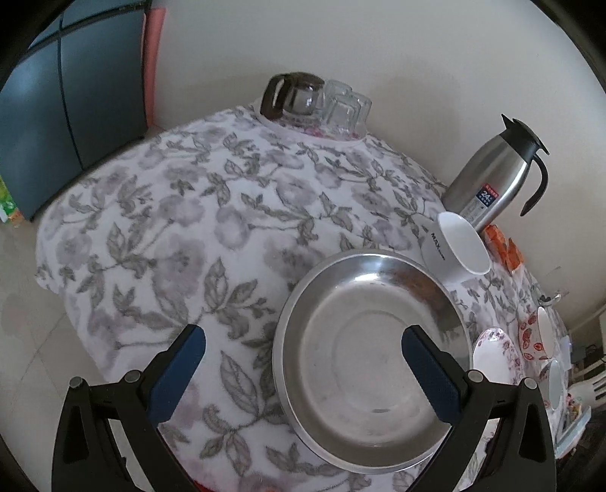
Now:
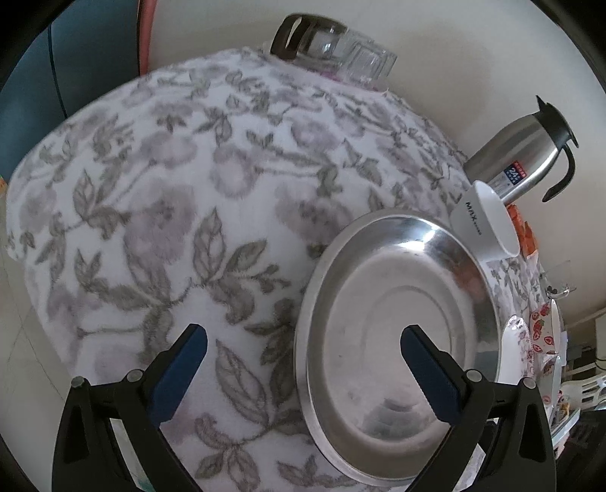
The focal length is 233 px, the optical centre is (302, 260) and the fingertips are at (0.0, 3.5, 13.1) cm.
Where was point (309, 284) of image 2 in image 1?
[282, 311]
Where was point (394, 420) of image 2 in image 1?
[365, 419]
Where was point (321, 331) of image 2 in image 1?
[297, 346]
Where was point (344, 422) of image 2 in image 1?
[321, 418]
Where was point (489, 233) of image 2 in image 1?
[452, 258]
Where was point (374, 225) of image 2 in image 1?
[339, 264]
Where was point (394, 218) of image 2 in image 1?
[357, 257]
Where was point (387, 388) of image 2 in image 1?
[357, 391]
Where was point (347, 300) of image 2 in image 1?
[319, 322]
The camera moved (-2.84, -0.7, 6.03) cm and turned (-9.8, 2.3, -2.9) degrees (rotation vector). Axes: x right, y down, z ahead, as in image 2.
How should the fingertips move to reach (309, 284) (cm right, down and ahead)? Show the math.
Same point in image 1: (282, 311)
Lens distortion: small
With the camera's turn undone = (282, 311) rotated by (9.8, -2.3, 2.9) degrees = (272, 269)
Shift in x = 272 - 309 = -37 px
Pixels from centre = 272 - 302 = -30 px
Depth = (focal length * move right - pixels from centre * move ahead) / shift = (233 * (-2.84) - (-30) * 6.03) / (-37) = (-661.72 - (-180.9)) / (-37) = -480.82 / (-37) = 13.0 cm
Right of the camera = (x - centre x) * depth / focal length = (309 - 302) * 13.0 / 233 = 0.4 cm
Down from the camera = (y - centre y) * depth / focal length = (284 - 260) * 13.0 / 233 = 1.3 cm
Offset = (right, down, depth) - fingertips = (0.4, 1.3, 13.0) - (0.0, 3.5, 13.1) = (0.4, -2.2, -0.1) cm
Is that point where the fingertips would close? no
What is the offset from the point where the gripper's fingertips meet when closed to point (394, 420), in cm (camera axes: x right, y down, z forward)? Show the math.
Same point in image 1: (365, 419)
Lens distortion: significant, but it mostly cancels in the depth
With the camera's turn undone = (365, 419) rotated by (9.8, -2.3, 2.9) degrees = (343, 368)
Shift in y = 368 - 420 = -52 px
Pixels from centre = 368 - 260 = 108 px
Depth = (focal length * move down - pixels from centre * move ahead) / shift = (233 * (-0.7) - 108 * 6.03) / (-52) = (-163.1 - 651.24) / (-52) = -814.34 / (-52) = 15.7 cm
Right of the camera: about 8.1 cm
Down from the camera: about 14.1 cm
Offset = (right, down, depth) - fingertips = (8.1, 14.1, 15.7) - (0.0, 3.5, 13.1) = (8.1, 10.6, 2.6) cm
Is that point where the fingertips would close? no
